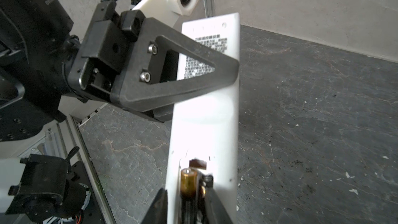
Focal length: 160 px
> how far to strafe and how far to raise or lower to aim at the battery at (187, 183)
Right by 0.1 cm; up by 0.9 cm
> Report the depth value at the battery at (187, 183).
About 9.1 cm
